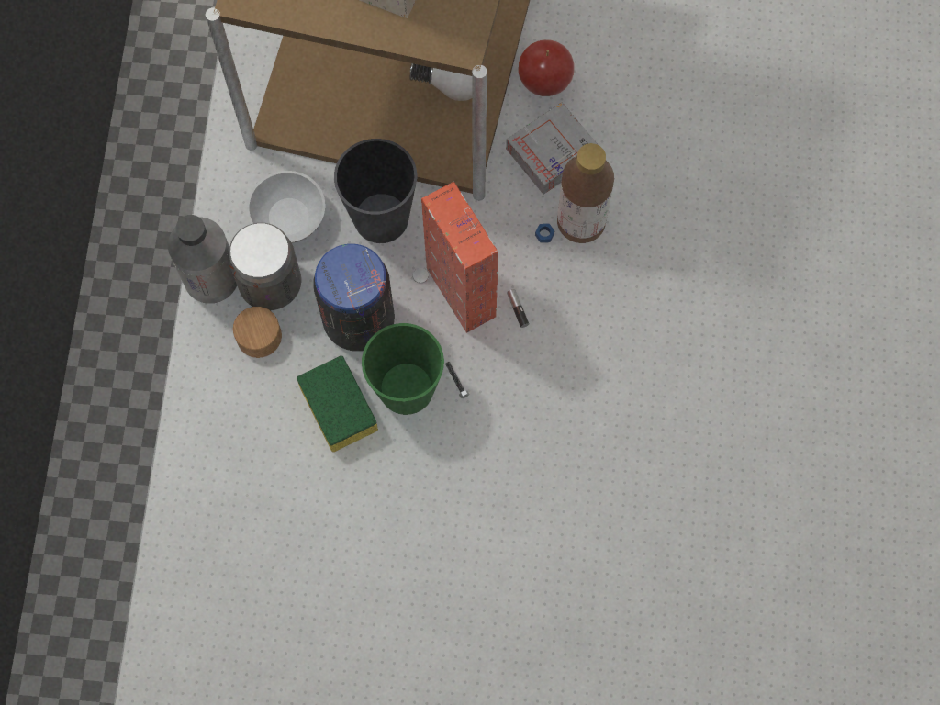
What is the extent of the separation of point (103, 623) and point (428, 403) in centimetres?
88.5

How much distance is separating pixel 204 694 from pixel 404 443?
33.6cm

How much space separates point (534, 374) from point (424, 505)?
19.0cm

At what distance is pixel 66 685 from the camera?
7.748ft

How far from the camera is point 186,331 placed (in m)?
1.786

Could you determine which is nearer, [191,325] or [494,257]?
[494,257]

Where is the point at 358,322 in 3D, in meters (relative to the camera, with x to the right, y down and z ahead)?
(-0.117, -0.031, 1.685)

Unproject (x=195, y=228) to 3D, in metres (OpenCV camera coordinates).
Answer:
(-0.285, -0.130, 1.672)

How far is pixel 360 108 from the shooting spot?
1.860m

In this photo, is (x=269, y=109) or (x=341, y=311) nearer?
(x=341, y=311)

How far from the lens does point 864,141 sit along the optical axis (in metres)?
1.858

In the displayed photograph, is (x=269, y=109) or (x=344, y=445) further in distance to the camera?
(x=269, y=109)

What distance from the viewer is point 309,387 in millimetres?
1729

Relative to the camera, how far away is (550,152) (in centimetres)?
182.5

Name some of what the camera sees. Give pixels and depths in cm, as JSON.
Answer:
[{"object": "bottle", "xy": [202, 259], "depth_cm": 169.5}, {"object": "cup", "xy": [403, 366], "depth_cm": 176.8}]

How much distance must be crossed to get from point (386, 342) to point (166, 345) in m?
0.907

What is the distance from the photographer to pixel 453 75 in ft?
5.963

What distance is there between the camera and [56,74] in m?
2.340
